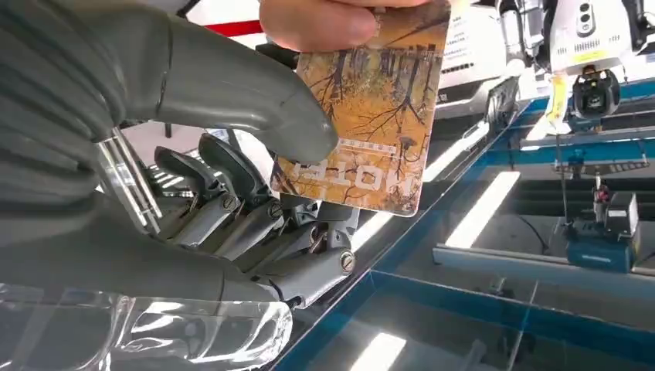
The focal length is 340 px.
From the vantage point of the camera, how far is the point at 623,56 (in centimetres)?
145.0
